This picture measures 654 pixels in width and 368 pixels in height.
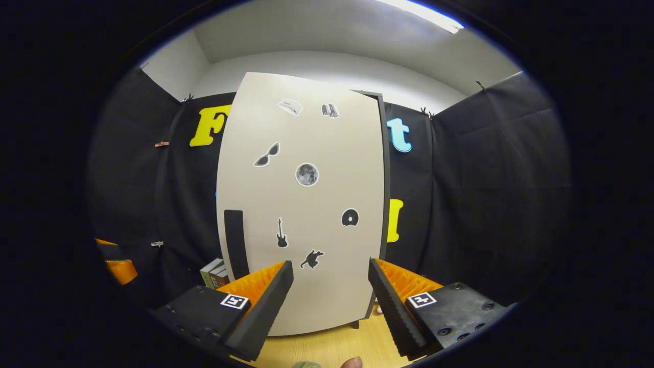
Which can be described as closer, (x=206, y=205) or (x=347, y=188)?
(x=347, y=188)

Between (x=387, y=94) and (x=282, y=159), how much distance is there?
52.01 inches

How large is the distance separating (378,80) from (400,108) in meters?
0.464

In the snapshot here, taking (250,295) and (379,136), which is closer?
(250,295)

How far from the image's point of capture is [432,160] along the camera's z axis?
42.96 inches

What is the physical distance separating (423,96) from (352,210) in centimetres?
172.4

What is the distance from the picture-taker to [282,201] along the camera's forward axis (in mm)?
326

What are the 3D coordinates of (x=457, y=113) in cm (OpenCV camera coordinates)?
(90.3, -58.5, 75.9)

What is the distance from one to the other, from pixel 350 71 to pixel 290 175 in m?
1.460

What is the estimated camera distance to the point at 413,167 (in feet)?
3.456

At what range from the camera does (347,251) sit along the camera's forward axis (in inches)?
14.57

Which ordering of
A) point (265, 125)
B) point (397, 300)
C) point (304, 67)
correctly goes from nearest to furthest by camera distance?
point (397, 300) < point (265, 125) < point (304, 67)

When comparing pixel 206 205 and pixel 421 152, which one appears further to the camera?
pixel 421 152

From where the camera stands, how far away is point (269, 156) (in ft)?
1.040

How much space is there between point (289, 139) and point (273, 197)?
14.3 centimetres

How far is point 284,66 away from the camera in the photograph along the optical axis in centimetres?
99.5

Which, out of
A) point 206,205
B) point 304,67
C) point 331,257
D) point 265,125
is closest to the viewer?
point 265,125

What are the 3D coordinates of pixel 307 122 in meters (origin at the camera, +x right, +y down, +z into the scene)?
(-0.045, -0.169, 0.346)

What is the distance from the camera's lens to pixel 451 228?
852mm

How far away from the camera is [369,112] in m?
0.400

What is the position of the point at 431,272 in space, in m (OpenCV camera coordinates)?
(0.816, 0.749, 0.931)

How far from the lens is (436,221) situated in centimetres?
100.6

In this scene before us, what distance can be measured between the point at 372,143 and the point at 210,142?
90.3cm
